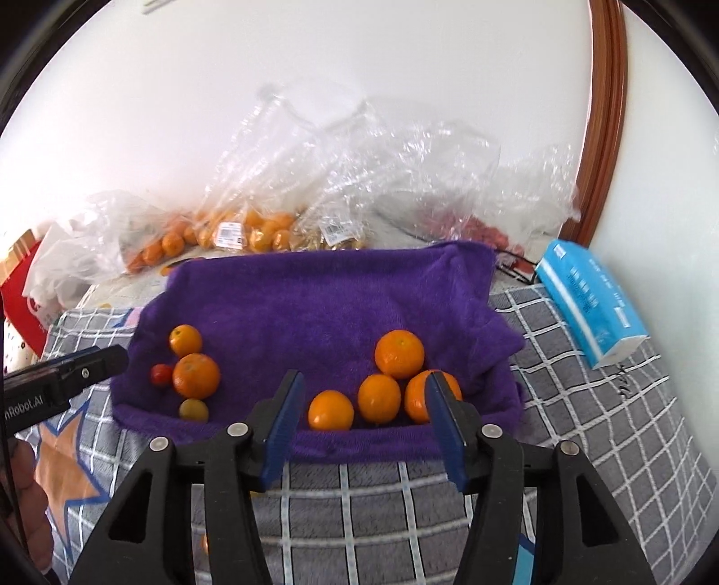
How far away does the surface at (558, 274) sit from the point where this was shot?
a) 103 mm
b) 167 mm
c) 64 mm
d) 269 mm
d
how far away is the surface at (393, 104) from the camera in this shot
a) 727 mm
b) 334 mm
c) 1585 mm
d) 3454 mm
b
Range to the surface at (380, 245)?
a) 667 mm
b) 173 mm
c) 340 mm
c
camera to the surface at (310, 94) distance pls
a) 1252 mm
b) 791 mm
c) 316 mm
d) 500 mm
c
